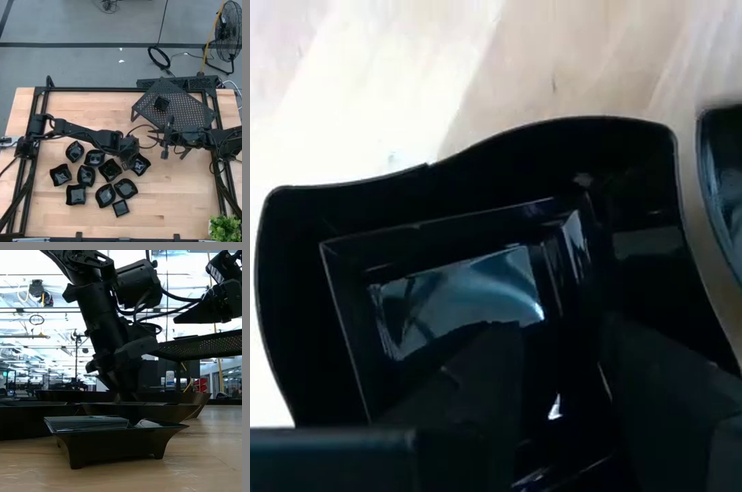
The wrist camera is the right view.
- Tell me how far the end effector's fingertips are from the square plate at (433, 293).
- about 3.6 cm
